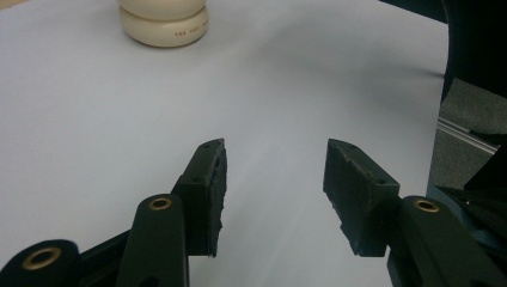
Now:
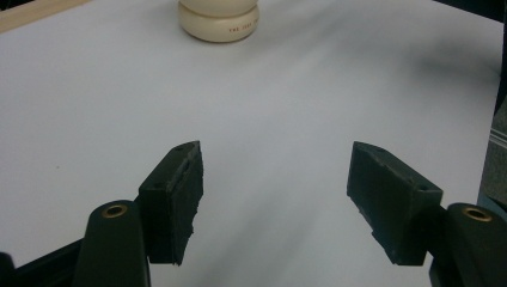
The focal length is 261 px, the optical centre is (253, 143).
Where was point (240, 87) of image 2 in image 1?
[191, 94]
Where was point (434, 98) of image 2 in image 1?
[384, 96]
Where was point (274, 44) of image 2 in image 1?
[226, 48]
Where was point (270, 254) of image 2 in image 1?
[222, 270]
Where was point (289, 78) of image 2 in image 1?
[242, 82]
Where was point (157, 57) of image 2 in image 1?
[99, 66]
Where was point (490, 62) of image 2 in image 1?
[433, 60]
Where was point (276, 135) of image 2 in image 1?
[228, 143]
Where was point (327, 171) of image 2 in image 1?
[280, 177]
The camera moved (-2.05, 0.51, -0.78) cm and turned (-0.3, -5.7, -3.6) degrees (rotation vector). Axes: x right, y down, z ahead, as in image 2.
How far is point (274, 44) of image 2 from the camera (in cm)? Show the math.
Match in image 1: (226, 48)
Lens distortion: small
With the camera's turn undone = (226, 48) rotated by (0.3, 5.7, 3.6) degrees = (258, 46)
Parallax in x = 258 - 274 = -16 px
Pixels from centre = 258 - 253 = 5 px
Depth = (focal length * move right - pixels from centre * move ahead) / parallax = (261 * (-2.05) - 5 * (-0.78)) / (-16) = (-535.05 - (-3.9)) / (-16) = -531.15 / (-16) = 33.2 cm
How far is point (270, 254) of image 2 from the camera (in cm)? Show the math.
Match in image 1: (222, 270)
Lens distortion: small
With the camera's turn undone = (222, 270) rotated by (0.3, 5.7, 3.6) degrees = (240, 266)
Parallax in x = 240 - 270 = -30 px
Pixels from centre = 240 - 253 = -13 px
Depth = (focal length * move right - pixels from centre * move ahead) / parallax = (261 * (-2.05) - (-13) * (-0.78)) / (-30) = (-535.05 - 10.14) / (-30) = -545.19 / (-30) = 18.2 cm
